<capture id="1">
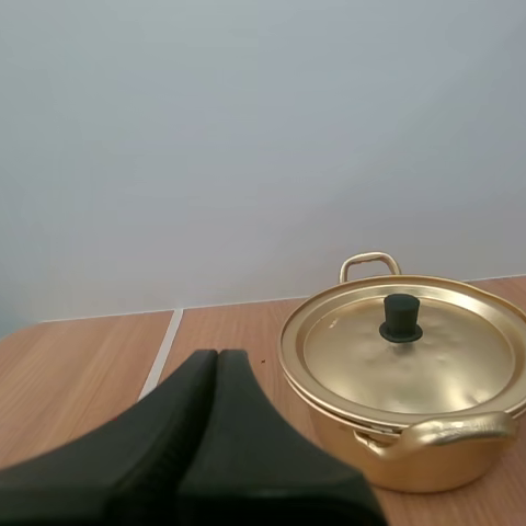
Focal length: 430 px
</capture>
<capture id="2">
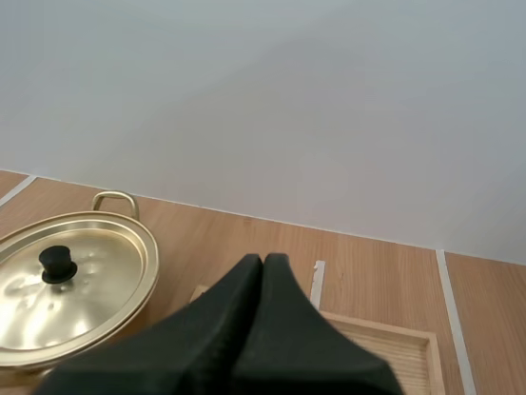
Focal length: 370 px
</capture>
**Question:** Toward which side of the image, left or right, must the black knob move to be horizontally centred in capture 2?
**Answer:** right

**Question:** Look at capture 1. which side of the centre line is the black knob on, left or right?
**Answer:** right

